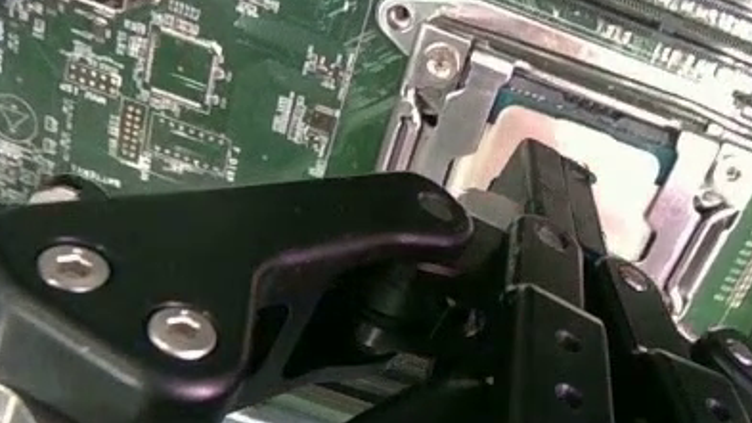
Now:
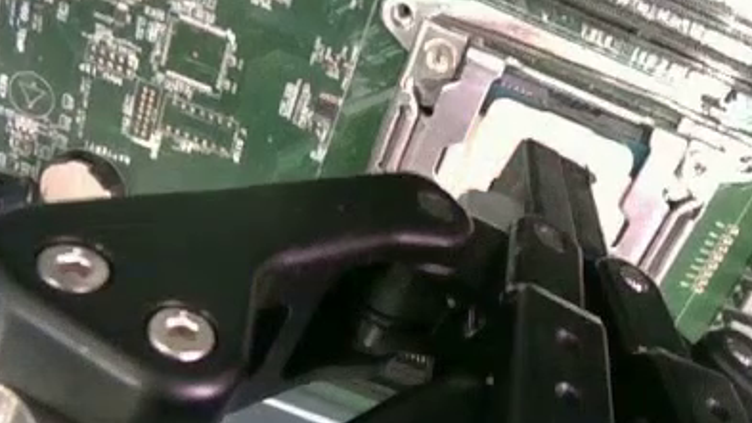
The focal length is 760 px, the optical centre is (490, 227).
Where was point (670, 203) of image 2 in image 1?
[701, 211]
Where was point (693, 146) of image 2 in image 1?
[725, 149]
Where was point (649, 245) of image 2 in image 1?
[680, 257]
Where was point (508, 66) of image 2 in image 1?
[517, 68]
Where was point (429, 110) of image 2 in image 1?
[433, 119]
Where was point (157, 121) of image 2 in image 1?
[145, 141]
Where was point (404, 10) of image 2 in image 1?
[402, 12]
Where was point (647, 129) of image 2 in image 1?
[673, 132]
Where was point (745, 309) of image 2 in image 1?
out of view
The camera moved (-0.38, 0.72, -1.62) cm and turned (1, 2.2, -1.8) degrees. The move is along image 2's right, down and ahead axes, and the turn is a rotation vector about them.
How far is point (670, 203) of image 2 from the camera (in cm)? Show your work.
Same point in image 1: (701, 211)
Lens distortion: small
With the camera's turn undone = (701, 211) rotated by (-1, -2.2, 1.8) degrees = (670, 230)
Disparity in y = 230 - 203 = 27 px
Pixels from centre = 230 - 227 = 3 px
Depth = (focal length · move down - pixels from centre · move ahead) / disparity = (760 · 0.72 - 3 · (-1.62)) / 27 = (547.2 - (-4.86)) / 27 = 552.06 / 27 = 20.4 cm
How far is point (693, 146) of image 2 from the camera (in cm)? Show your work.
Same point in image 1: (725, 149)
Lens distortion: small
With the camera's turn undone = (725, 149) rotated by (-1, -2.2, 1.8) degrees = (695, 170)
Disparity in y = 170 - 146 = 24 px
Pixels from centre = 170 - 227 = -57 px
Depth = (focal length · move down - pixels from centre · move ahead) / disparity = (760 · 0.72 - (-57) · (-1.62)) / 24 = (547.2 - 92.34) / 24 = 454.86 / 24 = 19.0 cm
